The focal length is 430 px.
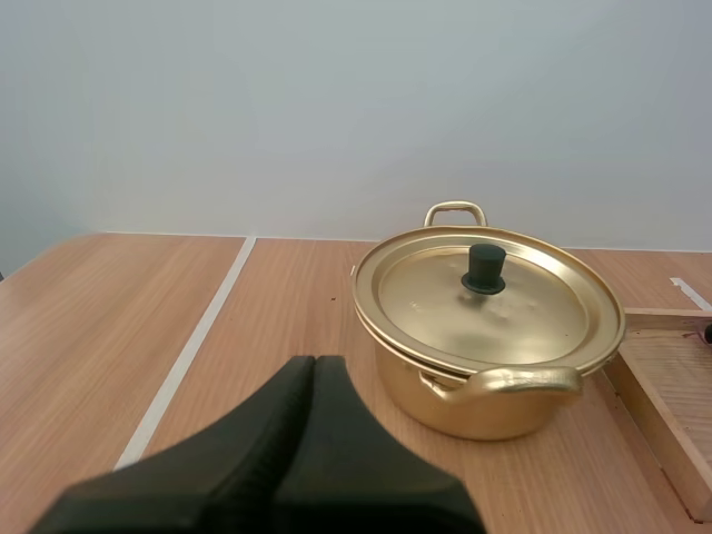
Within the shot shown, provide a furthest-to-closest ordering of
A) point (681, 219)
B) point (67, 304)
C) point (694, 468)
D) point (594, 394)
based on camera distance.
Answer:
point (681, 219) → point (67, 304) → point (594, 394) → point (694, 468)

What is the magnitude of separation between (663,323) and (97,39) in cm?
56.1

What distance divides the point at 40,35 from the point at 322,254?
337 millimetres

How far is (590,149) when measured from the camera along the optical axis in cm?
43.5

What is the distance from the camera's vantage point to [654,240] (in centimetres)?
48.3

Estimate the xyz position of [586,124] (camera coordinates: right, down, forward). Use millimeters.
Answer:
(219, -140, 422)

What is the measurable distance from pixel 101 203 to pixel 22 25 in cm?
17.9

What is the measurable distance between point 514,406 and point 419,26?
12.99 inches

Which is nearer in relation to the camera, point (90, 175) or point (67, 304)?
point (67, 304)

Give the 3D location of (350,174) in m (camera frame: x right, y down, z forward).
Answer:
(-0.014, -0.098, 0.462)

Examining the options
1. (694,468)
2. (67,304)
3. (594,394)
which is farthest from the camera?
(67,304)

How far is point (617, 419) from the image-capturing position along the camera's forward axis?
0.284m

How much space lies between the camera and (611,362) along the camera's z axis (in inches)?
12.35

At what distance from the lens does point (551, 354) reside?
9.20 inches

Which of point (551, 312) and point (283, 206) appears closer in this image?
point (551, 312)

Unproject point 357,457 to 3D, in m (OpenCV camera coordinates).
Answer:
(-0.001, 0.029, 0.064)

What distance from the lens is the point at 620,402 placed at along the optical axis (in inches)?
11.66

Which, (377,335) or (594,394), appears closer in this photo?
(377,335)

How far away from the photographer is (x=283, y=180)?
0.469 metres

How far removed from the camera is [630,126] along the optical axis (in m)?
0.422

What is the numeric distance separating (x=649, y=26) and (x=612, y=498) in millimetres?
385

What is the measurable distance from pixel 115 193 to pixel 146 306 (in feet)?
0.590

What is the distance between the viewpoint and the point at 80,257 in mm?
458
